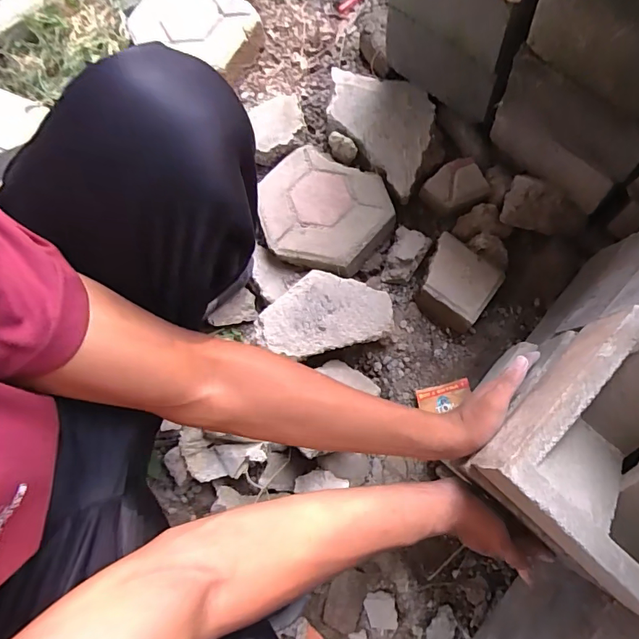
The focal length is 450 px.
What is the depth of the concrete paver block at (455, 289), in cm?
68.4
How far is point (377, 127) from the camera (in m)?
0.702
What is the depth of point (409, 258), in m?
0.684
